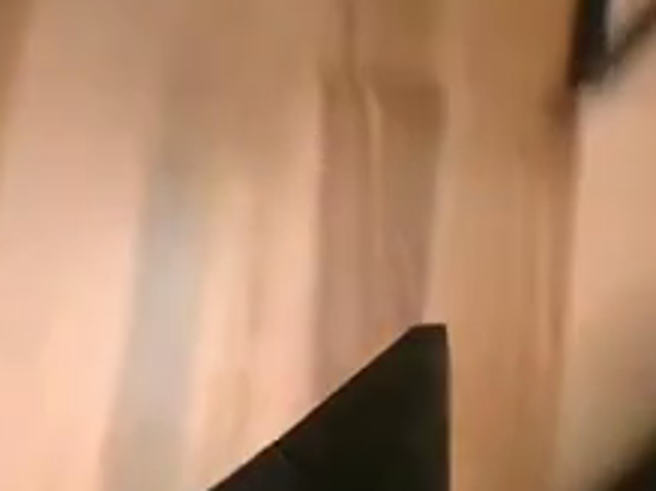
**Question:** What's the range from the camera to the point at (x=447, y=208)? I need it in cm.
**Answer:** Estimated at 30.0 cm.

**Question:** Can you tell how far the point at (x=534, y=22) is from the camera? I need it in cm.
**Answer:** 30.8 cm or so.

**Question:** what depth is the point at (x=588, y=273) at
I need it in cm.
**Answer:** Maybe 29.5 cm.

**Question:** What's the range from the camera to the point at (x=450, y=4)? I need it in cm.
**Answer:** Maybe 31.0 cm.

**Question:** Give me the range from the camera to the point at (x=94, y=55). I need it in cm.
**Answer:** The camera is 31.2 cm from the point at (x=94, y=55).

